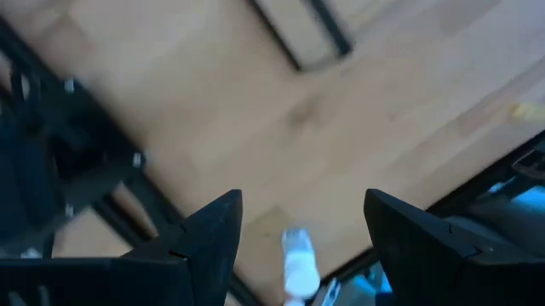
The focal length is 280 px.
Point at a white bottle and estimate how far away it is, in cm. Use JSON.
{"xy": [301, 275], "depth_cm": 32.2}
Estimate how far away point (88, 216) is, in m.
0.36
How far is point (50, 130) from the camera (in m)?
0.31
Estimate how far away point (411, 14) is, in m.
0.33
